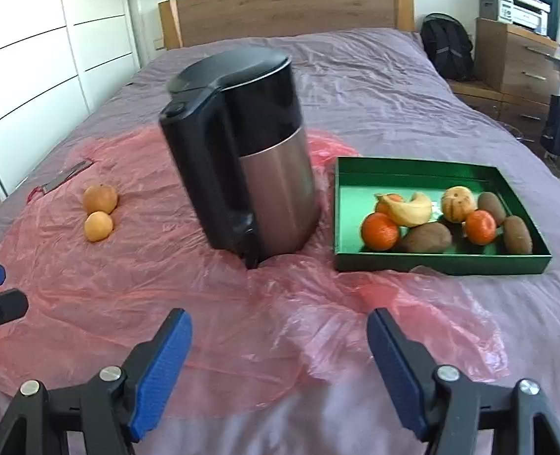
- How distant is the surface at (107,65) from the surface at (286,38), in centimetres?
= 107
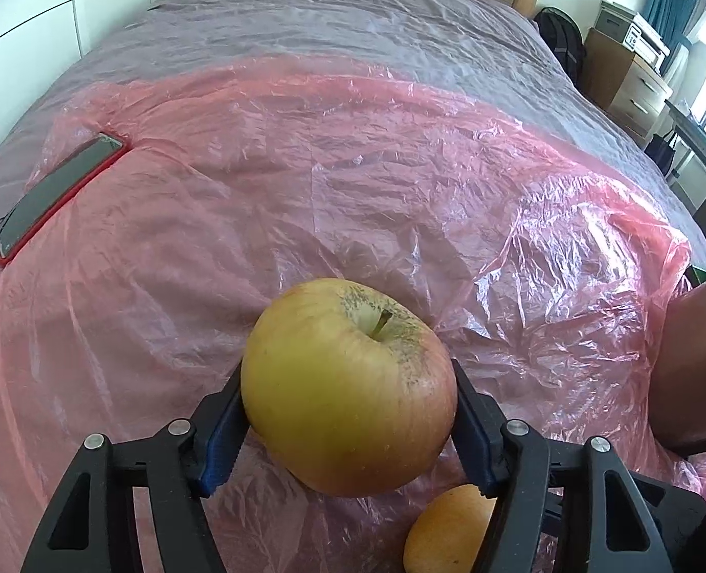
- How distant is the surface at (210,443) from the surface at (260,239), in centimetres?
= 11
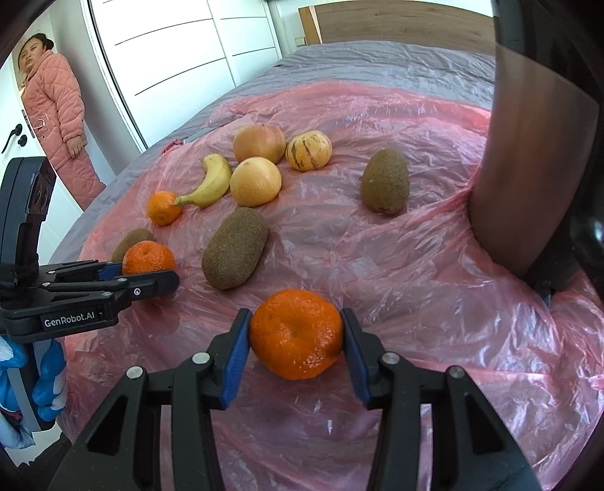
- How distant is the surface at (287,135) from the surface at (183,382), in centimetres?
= 31
